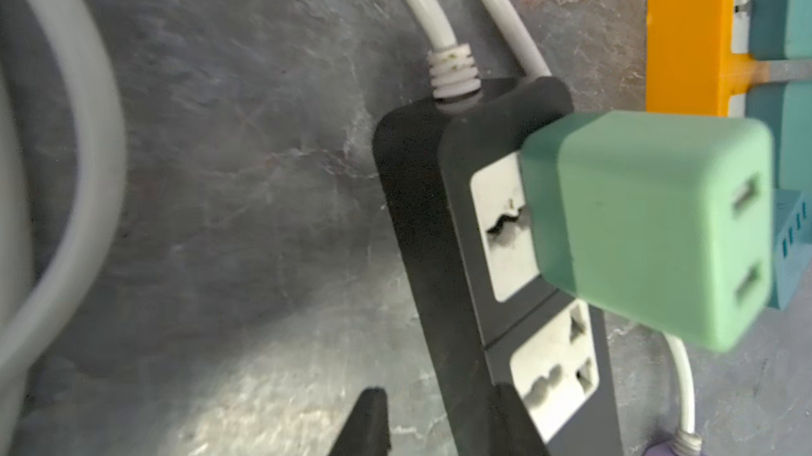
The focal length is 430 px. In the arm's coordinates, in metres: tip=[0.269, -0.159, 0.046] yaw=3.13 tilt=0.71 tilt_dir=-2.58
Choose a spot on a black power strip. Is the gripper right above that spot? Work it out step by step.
Black power strip: at (433, 144)
Where the gripper would land: (351, 346)
Offset right in the picture ≈ 0.006 m
Offset up in the picture ≈ 0.055 m
Picture right, in the arm's axes = (cos(yaw), sin(yaw)) = (cos(3.13), sin(3.13)) = (-1.000, 0.012)
Picture up, in the arm's axes = (-sin(yaw), cos(yaw)) = (-0.012, -1.000)
Move = offset right × picture right + offset up × picture up = 0.006 × (-1.000, 0.012) + 0.055 × (-0.012, -1.000) = (-0.007, -0.055) m
Goal = tip + move = (0.269, -0.159) + (-0.007, -0.055) = (0.262, -0.214) m
Length of the move = √((-0.007)² + (-0.055)²) = 0.055 m
Lined up (within 0.02 m)? 0.055 ≥ 0.02, so no
